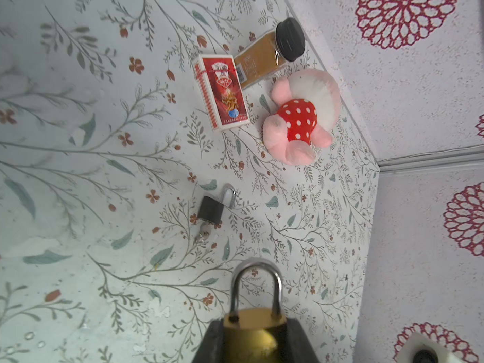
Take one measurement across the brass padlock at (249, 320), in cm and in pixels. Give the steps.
Physical size ≈ 2.5 cm
Edges: (223, 320), (286, 320)
Size in pixels = 286 - 223 = 63 px
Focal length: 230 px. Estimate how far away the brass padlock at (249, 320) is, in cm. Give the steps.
Depth = focal length · physical size / size in pixels = 230 · 2.5 / 63 = 9.1 cm
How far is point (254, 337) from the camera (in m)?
0.08
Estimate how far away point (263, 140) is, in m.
0.39
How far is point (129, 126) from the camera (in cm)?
24.7
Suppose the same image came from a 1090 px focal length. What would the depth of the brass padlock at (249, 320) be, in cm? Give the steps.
Depth = focal length · physical size / size in pixels = 1090 · 2.5 / 63 = 43.3 cm
